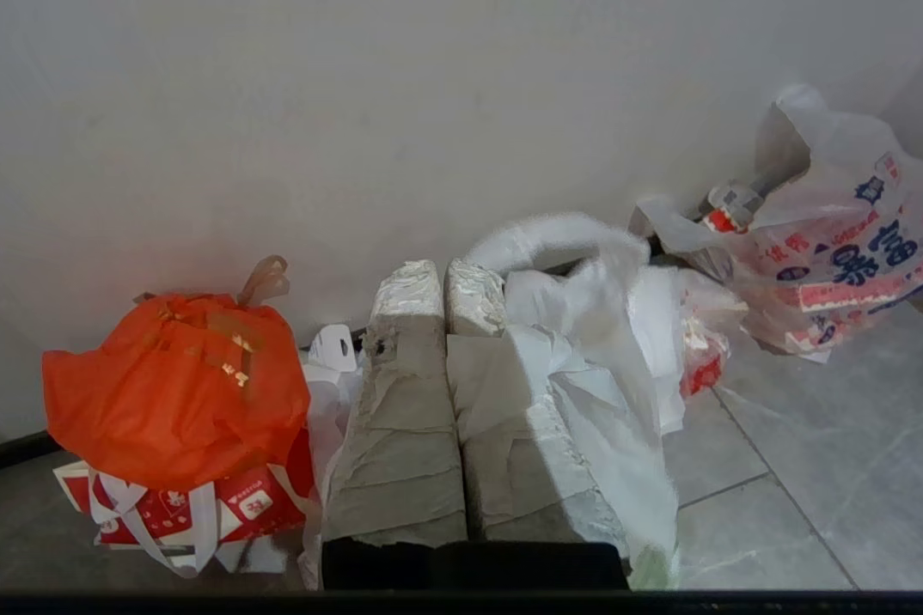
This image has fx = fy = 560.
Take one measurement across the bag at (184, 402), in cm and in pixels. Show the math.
Physical size ≈ 19.9 cm
Edge pixels: (152, 296), (208, 481)
Apparent size = √((208 − 152)² + (481 − 296)²) = 193 px
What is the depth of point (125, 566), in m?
0.703
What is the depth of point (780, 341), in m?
0.769
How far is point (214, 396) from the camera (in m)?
0.518
